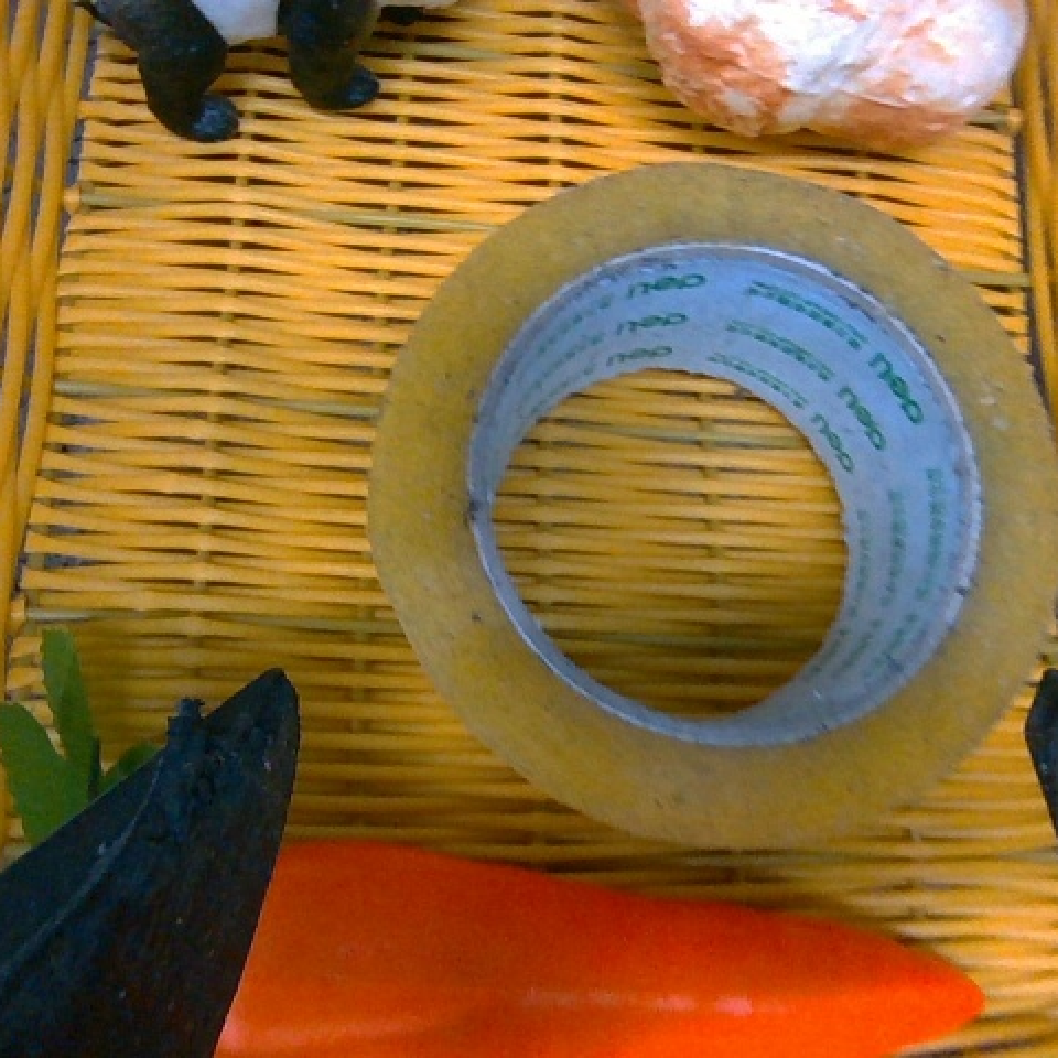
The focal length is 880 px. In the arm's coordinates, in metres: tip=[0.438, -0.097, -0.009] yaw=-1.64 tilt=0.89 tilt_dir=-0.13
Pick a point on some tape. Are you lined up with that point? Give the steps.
Tape: pixel (763, 281)
Where the gripper would land if lowered straight down: (628, 734)
Gap right in the picture ≈ 0.023 m
Gap up in the picture ≈ 0.077 m
Picture right, in the arm's axes = (cos(yaw), sin(yaw)) = (cos(-1.64), sin(-1.64)) = (-0.069, -0.998)
Picture up, in the arm's axes = (-sin(yaw), cos(yaw)) = (0.998, -0.069)
Move = gap right · picture right + gap up · picture up = 0.023 · (-0.069, -0.998) + 0.077 · (0.998, -0.069) = (0.075, -0.028) m
Target = tip + move = (0.438, -0.097) + (0.075, -0.028) = (0.513, -0.125) m
Distance to move = √(0.075² + (-0.028)²) = 0.080 m
Lined up (within 0.02 m)? 0.080 ≥ 0.02, so no
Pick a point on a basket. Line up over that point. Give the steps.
Basket: pixel (137, 329)
Where the gripper would land if lowered straight down: (628, 734)
Gap right in the picture ≈ -0.098 m
Gap up in the picture ≈ 0.086 m
Picture right, in the arm's axes = (cos(yaw), sin(yaw)) = (cos(-1.64), sin(-1.64)) = (-0.069, -0.998)
Picture up, in the arm's axes = (-sin(yaw), cos(yaw)) = (0.998, -0.069)
Move = gap right · picture right + gap up · picture up = -0.098 · (-0.069, -0.998) + 0.086 · (0.998, -0.069) = (0.093, 0.092) m
Target = tip + move = (0.438, -0.097) + (0.093, 0.092) = (0.531, -0.005) m
Distance to move = √(0.093² + 0.092²) = 0.131 m
Lined up before moving (within 0.02 m)? 0.131 ≥ 0.02, so no
